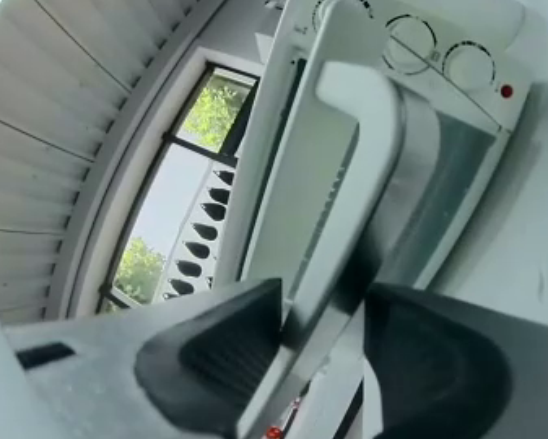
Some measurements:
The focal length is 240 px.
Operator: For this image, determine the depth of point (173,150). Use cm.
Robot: 247.1 centimeters
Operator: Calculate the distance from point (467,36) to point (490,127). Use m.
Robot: 0.091 meters
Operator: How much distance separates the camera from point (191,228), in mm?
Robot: 2390 millimeters
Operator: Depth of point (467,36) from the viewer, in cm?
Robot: 13.1 centimeters
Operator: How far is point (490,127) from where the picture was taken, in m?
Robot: 0.164 meters
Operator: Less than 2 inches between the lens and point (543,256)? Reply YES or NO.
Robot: NO
